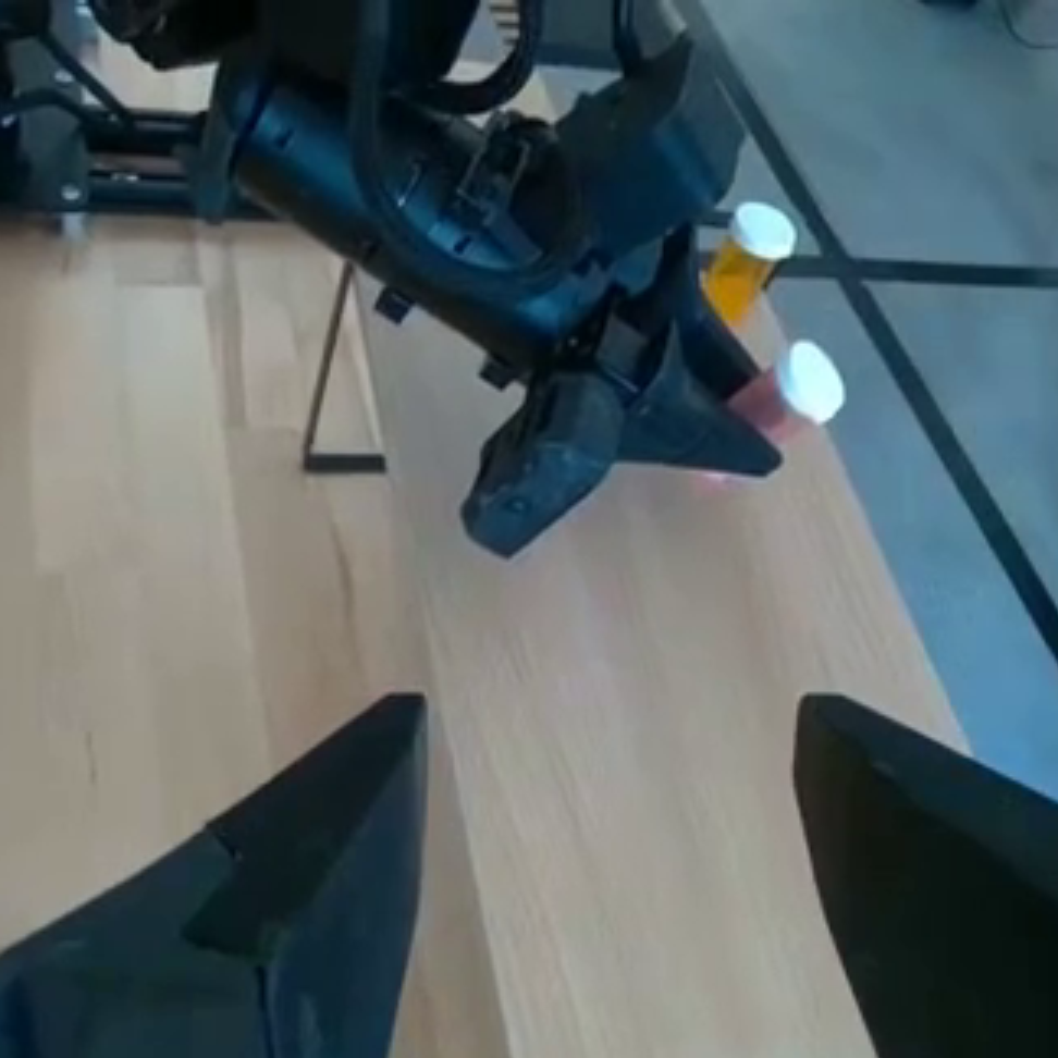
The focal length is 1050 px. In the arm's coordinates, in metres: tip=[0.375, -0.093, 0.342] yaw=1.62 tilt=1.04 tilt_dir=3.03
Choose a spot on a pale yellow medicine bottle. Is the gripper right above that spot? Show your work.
Pale yellow medicine bottle: pixel (755, 246)
Spot straight below the gripper: below the picture
Gap right in the picture ≈ 0.128 m
Gap up in the picture ≈ 0.317 m
Picture right, in the arm's axes = (cos(yaw), sin(yaw)) = (cos(1.62), sin(1.62)) = (-0.049, 0.999)
Picture up, in the arm's axes = (-sin(yaw), cos(yaw)) = (-0.999, -0.049)
Move = gap right × picture right + gap up × picture up = 0.128 × (-0.049, 0.999) + 0.317 × (-0.999, -0.049) = (-0.323, 0.112) m
Goal = tip + move = (0.375, -0.093) + (-0.323, 0.112) = (0.052, 0.019) m
Distance to move = √((-0.323)² + 0.112²) = 0.342 m
Lined up (within 0.02 m)? 0.342 ≥ 0.02, so no
